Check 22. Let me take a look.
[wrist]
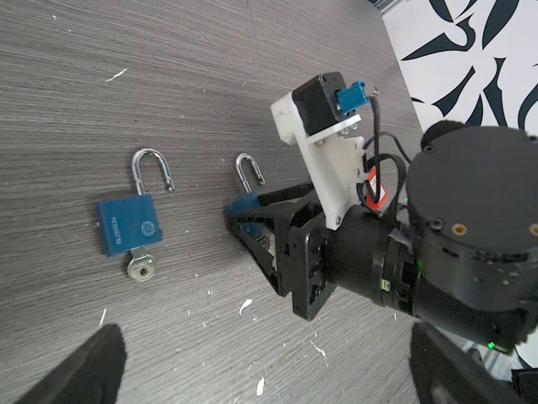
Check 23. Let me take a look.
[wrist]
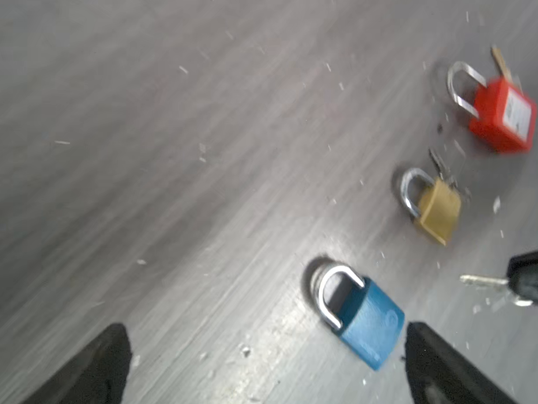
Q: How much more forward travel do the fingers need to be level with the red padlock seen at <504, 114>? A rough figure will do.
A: Only counting the approach direction, the red padlock seen at <504, 114> is forward of the fingertip plane by 154 millimeters.
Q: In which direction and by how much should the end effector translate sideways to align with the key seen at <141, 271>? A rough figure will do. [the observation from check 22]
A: The side offset from the fingertips to the key seen at <141, 271> works out to 86 millimeters to the left.
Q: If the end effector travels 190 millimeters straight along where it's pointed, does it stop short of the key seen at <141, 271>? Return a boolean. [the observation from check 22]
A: false
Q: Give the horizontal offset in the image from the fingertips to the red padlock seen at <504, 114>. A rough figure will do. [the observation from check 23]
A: With respect to the gripper tips, the lateral displacement of the red padlock seen at <504, 114> is 183 millimeters to the right.
